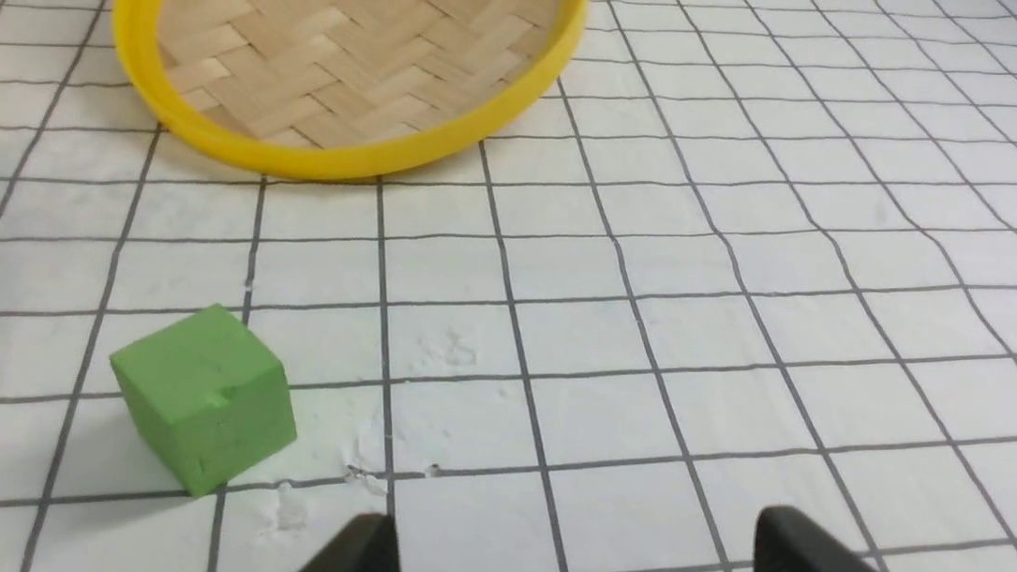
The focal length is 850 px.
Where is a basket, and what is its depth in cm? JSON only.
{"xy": [317, 90], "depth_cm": 38.2}
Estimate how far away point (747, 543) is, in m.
0.256
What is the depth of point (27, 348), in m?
0.280
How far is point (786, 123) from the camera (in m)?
0.439
